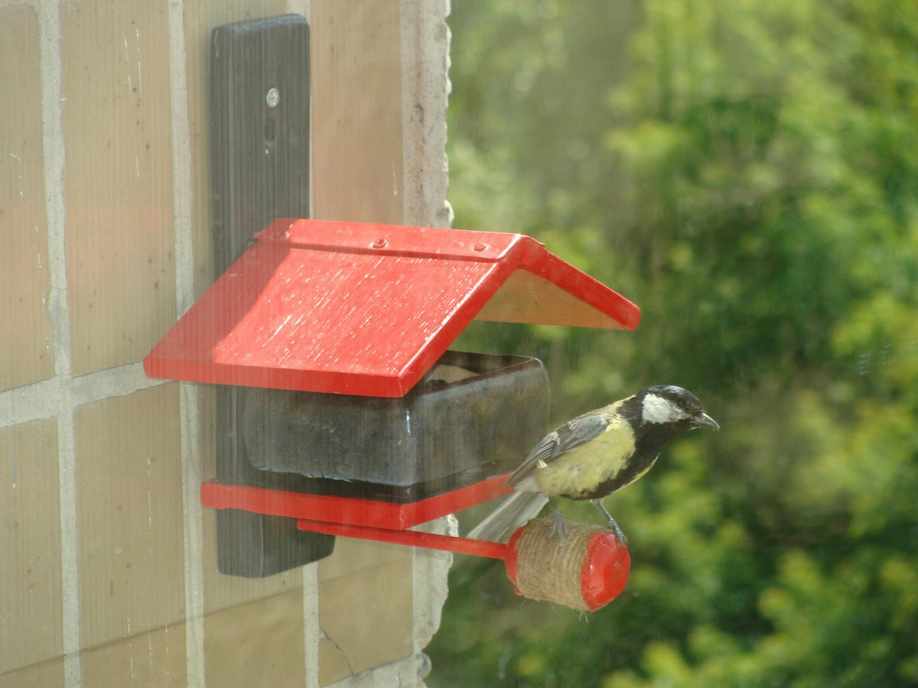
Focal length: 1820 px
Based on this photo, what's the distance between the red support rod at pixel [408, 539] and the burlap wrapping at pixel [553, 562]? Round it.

0.07 m

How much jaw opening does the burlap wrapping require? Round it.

0.04 m

